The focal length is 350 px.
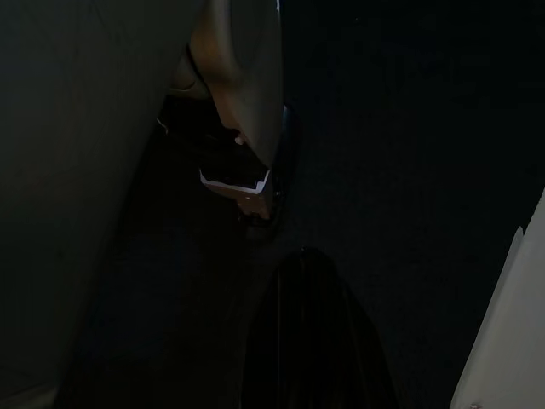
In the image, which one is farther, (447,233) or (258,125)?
(447,233)

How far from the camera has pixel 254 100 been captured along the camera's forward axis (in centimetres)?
21.0

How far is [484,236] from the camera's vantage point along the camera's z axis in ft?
1.64

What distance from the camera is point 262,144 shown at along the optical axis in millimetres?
257

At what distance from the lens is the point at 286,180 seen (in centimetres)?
53.2

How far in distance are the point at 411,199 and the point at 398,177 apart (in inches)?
1.51

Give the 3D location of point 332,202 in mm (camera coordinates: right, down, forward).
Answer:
(92, 3, 531)

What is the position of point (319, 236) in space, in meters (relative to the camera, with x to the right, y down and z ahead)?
(0.073, 0.055, 0.533)

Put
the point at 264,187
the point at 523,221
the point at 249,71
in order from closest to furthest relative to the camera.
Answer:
the point at 249,71
the point at 264,187
the point at 523,221

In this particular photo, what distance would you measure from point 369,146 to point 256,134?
1.105 ft

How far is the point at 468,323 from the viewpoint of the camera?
1.608ft

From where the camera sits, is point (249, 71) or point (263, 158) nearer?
point (249, 71)

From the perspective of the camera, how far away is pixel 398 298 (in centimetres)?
51.1

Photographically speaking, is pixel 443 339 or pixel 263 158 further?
pixel 443 339

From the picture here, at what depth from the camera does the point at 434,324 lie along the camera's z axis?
499 mm

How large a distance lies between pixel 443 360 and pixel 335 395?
523 millimetres

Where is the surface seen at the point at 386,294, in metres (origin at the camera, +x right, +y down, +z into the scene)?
(0.169, 0.140, 0.514)

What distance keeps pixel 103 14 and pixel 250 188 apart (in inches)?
9.86

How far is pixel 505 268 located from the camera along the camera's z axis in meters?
0.49

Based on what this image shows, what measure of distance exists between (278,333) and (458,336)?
52.0 centimetres

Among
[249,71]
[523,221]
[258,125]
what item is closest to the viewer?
[249,71]

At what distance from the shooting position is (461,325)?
492 millimetres

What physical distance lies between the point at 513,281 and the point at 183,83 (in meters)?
0.52
